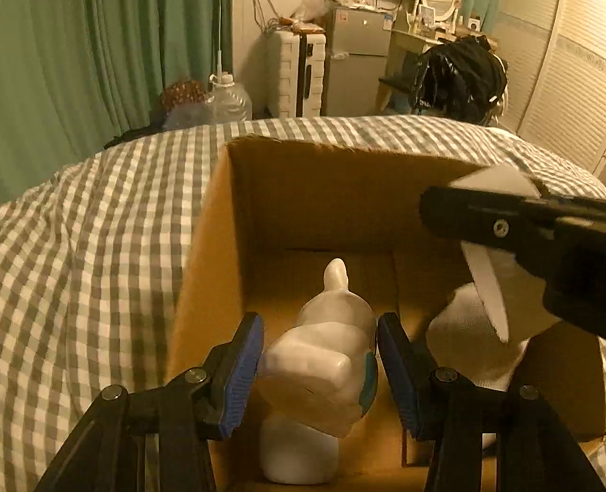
The range from the camera to point column 341, row 477 is 14.4 centimeters.
The camera is separated from point column 326, row 353 by 9.6 centimeters.
Along the camera's viewing axis, point column 405, row 387 is 7.6 centimeters out.
The direct distance between point column 284, row 219 and point column 405, row 387 works out to 13.9 centimeters.
In the comparison between point column 439, row 14 and point column 130, row 299, the closer to the camera is point column 130, row 299.
The distance from the camera to point column 284, row 219 comes out to 19.4 centimeters.
The z-distance from the camera to point column 395, row 177 is 16.2 centimeters.
Straight-line distance, point column 439, row 14 to point column 395, row 177: 240.5 centimeters.
